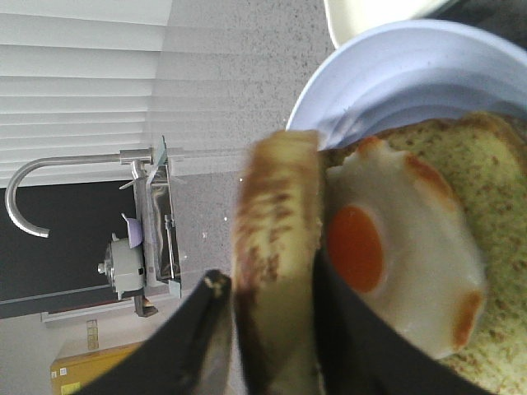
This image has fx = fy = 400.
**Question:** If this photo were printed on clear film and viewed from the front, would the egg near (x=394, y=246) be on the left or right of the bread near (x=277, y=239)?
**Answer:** right

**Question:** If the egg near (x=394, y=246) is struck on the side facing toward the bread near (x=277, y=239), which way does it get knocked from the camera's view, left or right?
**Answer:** right

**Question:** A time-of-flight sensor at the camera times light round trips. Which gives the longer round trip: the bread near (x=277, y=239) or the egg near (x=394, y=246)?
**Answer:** the egg

